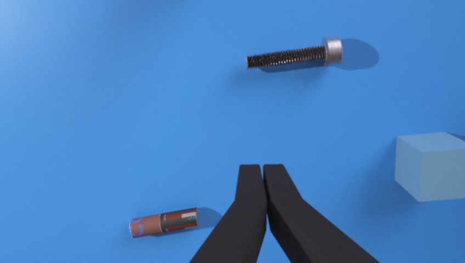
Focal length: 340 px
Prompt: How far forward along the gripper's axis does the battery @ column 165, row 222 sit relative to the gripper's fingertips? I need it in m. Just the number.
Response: 0.11

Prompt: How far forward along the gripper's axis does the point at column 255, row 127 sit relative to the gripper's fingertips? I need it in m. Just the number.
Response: 0.12

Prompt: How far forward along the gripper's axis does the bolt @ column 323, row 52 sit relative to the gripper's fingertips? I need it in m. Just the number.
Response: 0.11

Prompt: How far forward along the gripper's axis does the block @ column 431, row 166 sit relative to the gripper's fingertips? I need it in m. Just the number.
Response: 0.09

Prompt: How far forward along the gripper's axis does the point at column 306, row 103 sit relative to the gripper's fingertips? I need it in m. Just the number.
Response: 0.12

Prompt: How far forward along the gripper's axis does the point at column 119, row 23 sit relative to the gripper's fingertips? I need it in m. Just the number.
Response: 0.12

